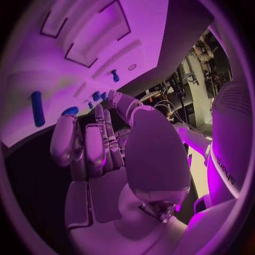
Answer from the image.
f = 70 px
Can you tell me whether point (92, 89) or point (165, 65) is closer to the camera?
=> Point (92, 89)
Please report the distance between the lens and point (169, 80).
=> About 54 cm
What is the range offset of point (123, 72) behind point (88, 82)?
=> About 3 cm
